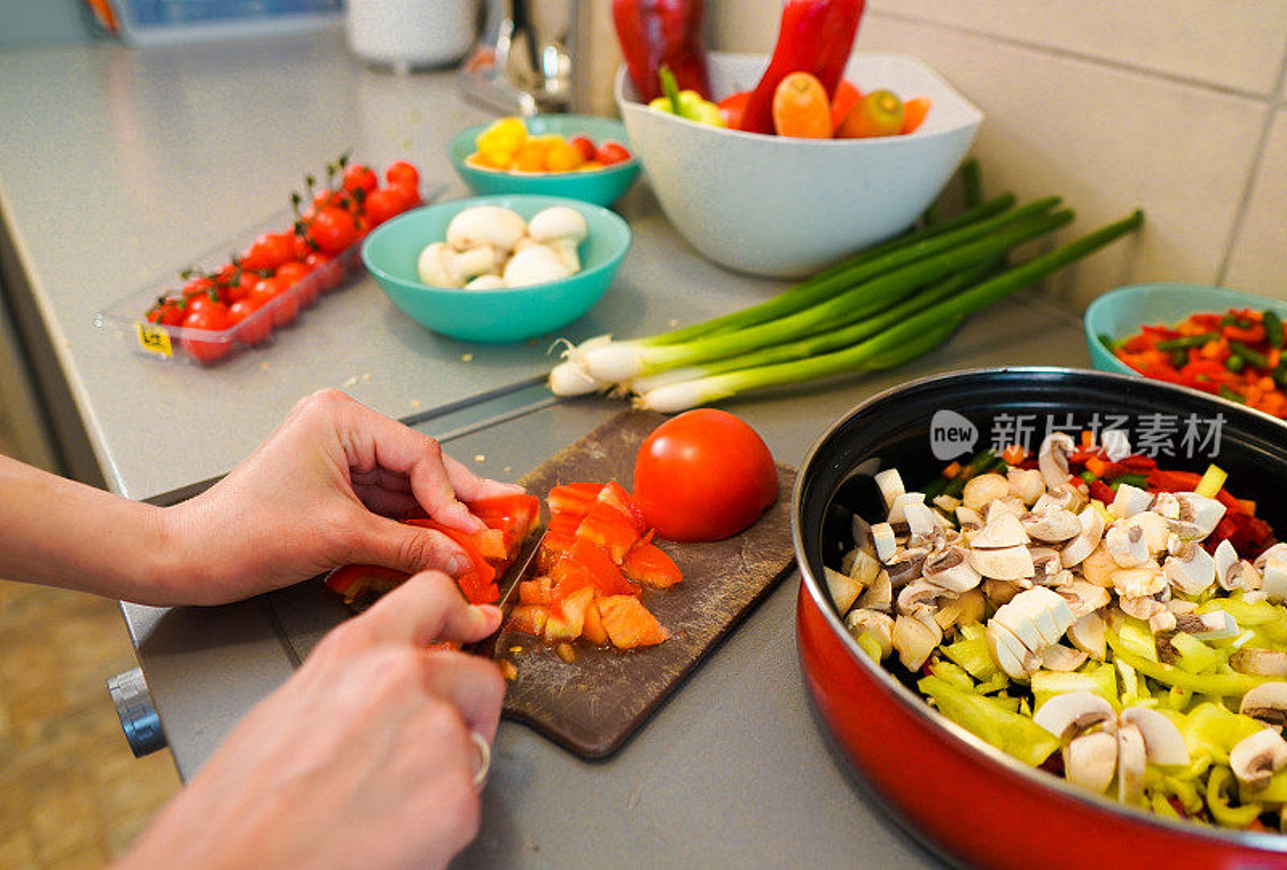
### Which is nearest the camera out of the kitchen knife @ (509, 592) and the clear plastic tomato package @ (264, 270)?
Pretty sure it's the kitchen knife.

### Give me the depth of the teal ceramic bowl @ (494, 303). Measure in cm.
Around 68.6 centimetres.

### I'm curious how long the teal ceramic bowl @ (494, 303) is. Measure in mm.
Roughly 145 millimetres at its longest.

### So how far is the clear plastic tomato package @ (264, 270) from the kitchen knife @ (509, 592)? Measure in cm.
About 34.7 centimetres.

